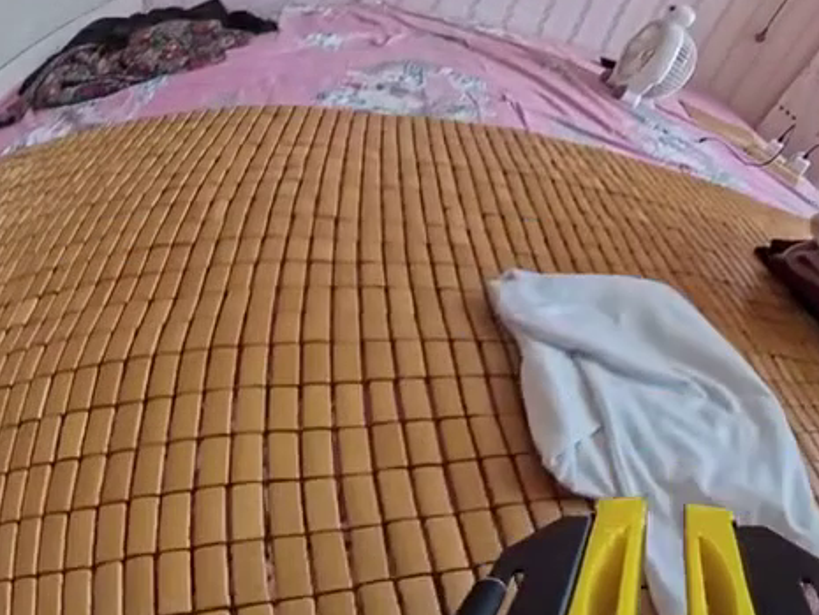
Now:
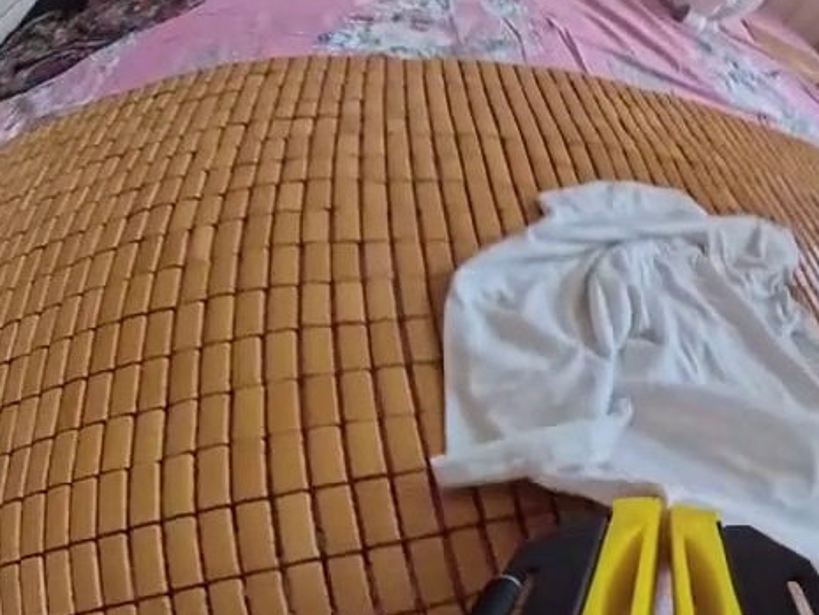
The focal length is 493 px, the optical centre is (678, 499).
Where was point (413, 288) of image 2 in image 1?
[374, 249]
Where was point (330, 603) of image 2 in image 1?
[270, 421]
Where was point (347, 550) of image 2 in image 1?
[293, 390]
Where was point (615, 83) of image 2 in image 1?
[552, 138]
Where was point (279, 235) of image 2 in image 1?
[279, 213]
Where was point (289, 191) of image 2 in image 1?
[290, 189]
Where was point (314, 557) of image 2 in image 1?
[267, 392]
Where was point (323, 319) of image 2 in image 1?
[305, 261]
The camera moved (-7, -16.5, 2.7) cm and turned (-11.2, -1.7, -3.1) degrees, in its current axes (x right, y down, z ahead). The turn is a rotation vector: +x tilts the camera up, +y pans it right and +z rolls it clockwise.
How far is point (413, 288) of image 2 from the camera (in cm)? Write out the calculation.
Match in image 1: (374, 249)
Lens distortion: too large to triangulate
Depth by eye: about 29.5 cm
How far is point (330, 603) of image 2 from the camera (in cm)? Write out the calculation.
Match in image 1: (270, 421)
Lens distortion: too large to triangulate
Depth by eye: about 21.3 cm
